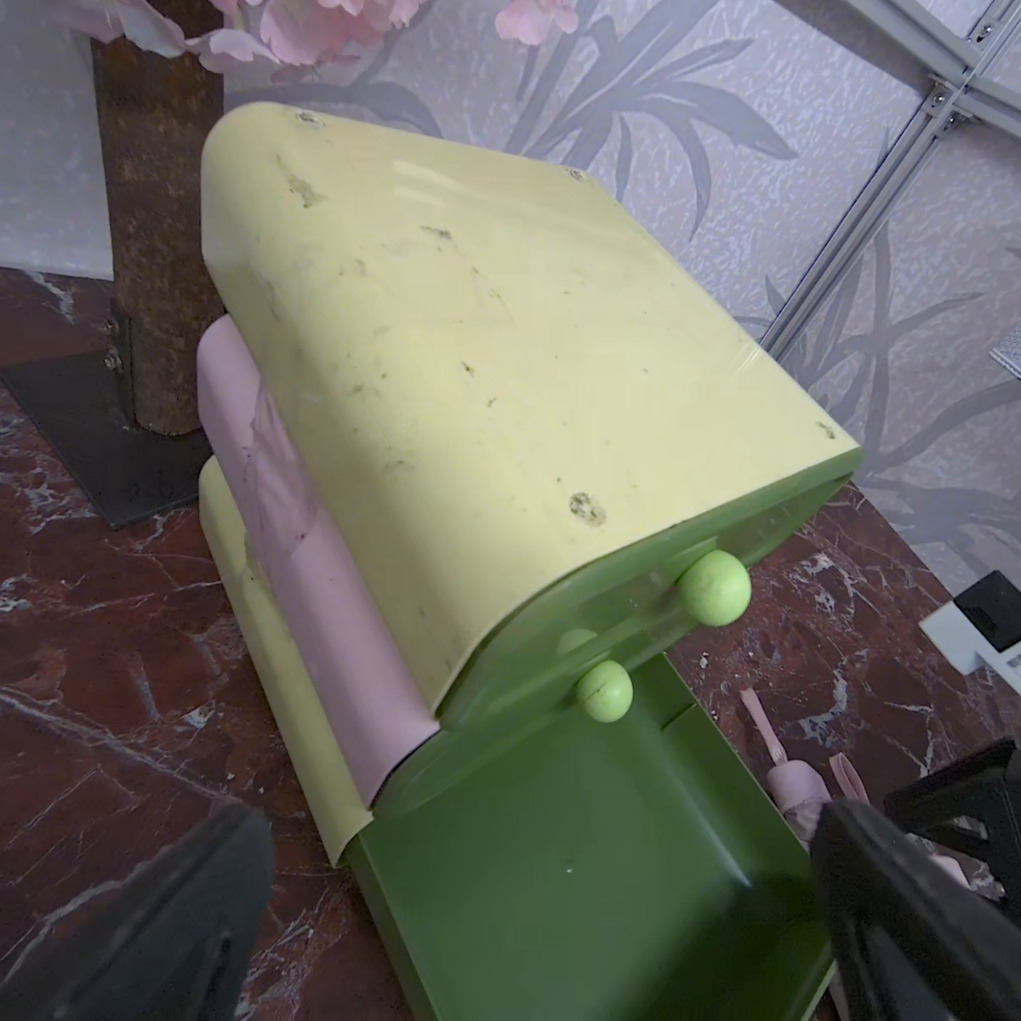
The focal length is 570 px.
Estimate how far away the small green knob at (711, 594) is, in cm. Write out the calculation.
Real span ≈ 2.2 cm
Endpoints: (690, 613), (743, 567)
Span in the image = √((743 − 690)² + (613 − 567)²) = 70 px
Distance from the camera = focal length × real span ÷ span in the image = 570 × 2.2 ÷ 70 = 17.9 cm
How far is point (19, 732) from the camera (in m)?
0.25
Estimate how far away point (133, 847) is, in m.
0.24
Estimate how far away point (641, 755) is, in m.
0.35
